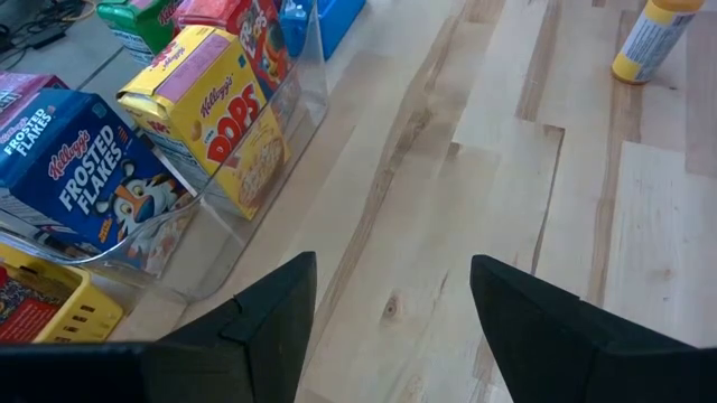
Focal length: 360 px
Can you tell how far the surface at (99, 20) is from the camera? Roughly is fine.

Approximately 50cm.

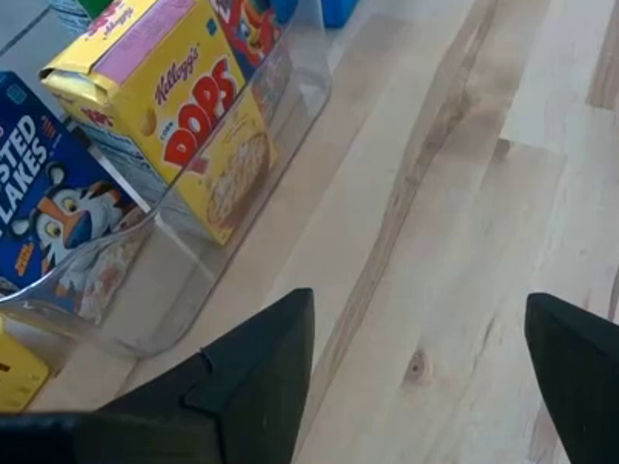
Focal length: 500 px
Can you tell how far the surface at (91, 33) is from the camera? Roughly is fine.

Approximately 22cm.

